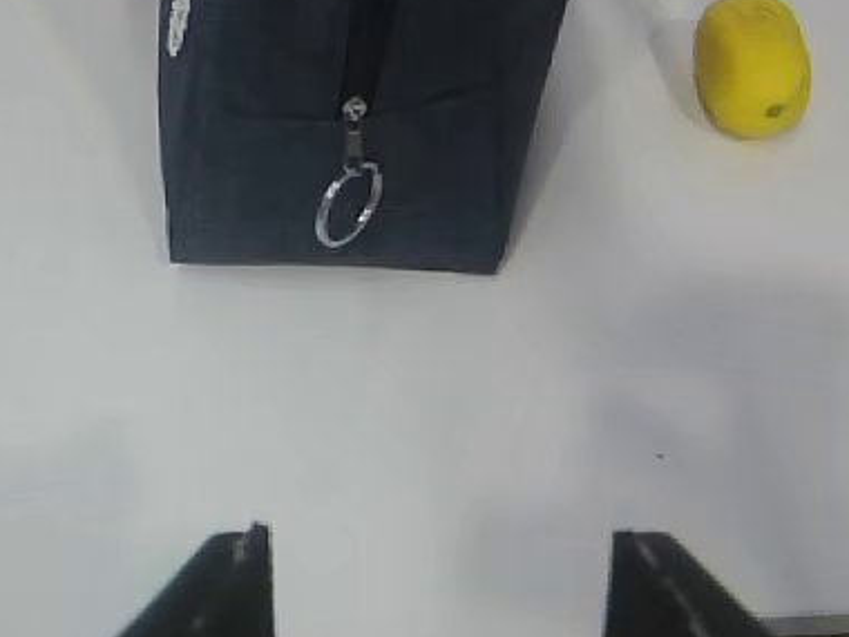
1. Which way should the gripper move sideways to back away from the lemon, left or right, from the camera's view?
left
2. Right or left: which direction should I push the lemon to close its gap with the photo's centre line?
left
